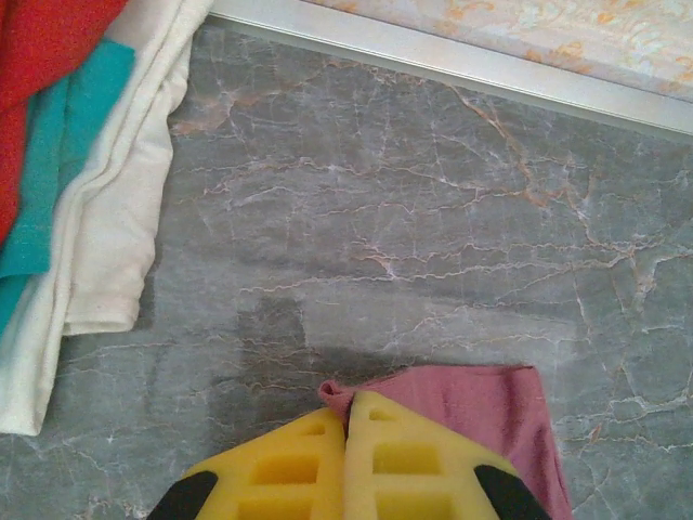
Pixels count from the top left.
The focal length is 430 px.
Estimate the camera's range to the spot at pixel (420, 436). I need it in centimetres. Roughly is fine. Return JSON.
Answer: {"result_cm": 7}
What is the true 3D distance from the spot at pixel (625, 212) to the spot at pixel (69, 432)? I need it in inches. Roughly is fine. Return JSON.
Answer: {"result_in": 11}
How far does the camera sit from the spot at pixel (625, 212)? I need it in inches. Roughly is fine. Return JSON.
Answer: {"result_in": 9}
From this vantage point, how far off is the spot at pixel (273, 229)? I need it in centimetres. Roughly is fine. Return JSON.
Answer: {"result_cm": 19}
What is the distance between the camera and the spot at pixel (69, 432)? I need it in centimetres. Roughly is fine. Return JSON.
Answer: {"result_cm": 17}
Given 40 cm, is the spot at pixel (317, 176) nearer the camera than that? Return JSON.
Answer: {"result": true}
